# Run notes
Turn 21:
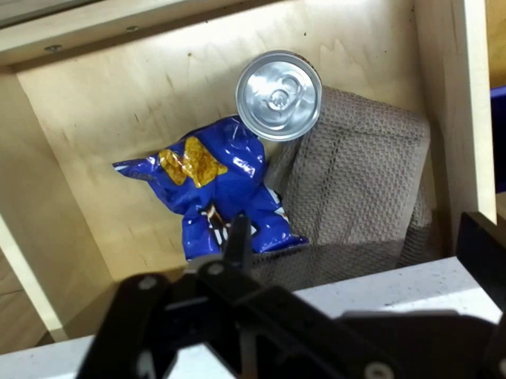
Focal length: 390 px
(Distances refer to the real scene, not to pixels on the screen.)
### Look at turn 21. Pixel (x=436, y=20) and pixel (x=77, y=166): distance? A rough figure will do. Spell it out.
Thirteen inches.

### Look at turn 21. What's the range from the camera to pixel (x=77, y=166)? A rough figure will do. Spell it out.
Fifteen inches.

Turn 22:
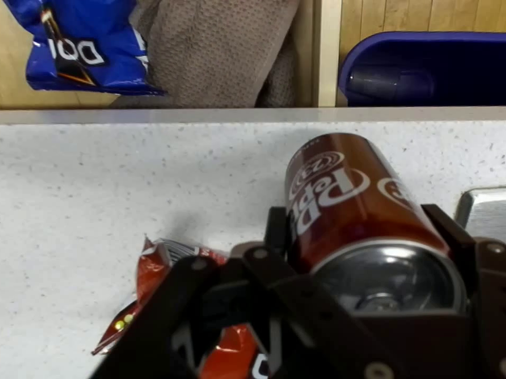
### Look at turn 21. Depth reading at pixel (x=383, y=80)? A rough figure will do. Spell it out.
Thirteen inches.

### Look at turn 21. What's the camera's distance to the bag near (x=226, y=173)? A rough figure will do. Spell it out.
Twelve inches.

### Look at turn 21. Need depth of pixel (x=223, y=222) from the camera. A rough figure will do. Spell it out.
Thirteen inches.

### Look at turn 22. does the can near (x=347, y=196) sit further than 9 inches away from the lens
No.

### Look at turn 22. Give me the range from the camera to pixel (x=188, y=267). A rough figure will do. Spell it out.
Five inches.

